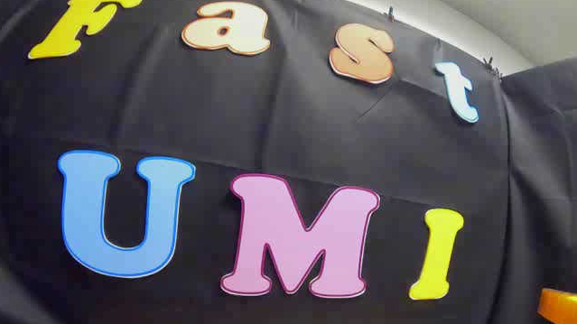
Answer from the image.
Relative to the camera, the point at (367, 148) is deeper than the point at (190, 235) by 0.105 m.
Relative to the camera, the point at (116, 16) is deeper than the point at (64, 133) by 0.115 m.
Judging by eye, the point at (92, 122) is 0.582 m from the camera.
The point at (303, 303) appears at a camera distance of 0.596 m.
